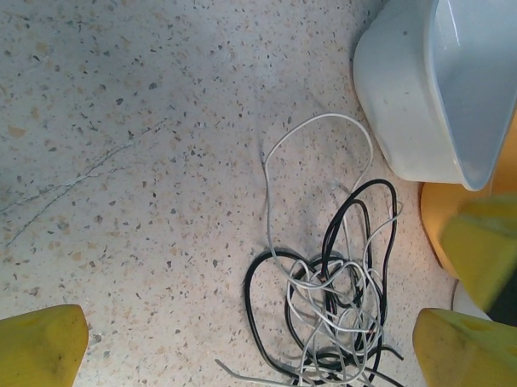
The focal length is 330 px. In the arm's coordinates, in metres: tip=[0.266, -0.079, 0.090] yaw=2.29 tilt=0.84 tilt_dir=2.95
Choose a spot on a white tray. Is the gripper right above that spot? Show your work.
White tray: pixel (415, 102)
Spot straight below the gripper: (134, 277)
Offset right in the image ≈ 0.174 m
Offset up in the image ≈ 0.104 m
Image right, in the arm's axes = (cos(yaw), sin(yaw)) = (cos(2.29), sin(2.29)) = (-0.659, 0.752)
Image up, in the arm's axes = (-sin(yaw), cos(yaw)) = (-0.752, -0.659)
Move = offset right × image right + offset up × image up = 0.174 × (-0.659, 0.752) + 0.104 × (-0.752, -0.659) = (-0.193, 0.062) m
New position = tip + move = (0.266, -0.079) + (-0.193, 0.062) = (0.073, -0.017) m
Length of the move = √((-0.193)² + 0.062²) = 0.203 m
Lined up (within 0.02 m)? 0.203 ≥ 0.02, so no
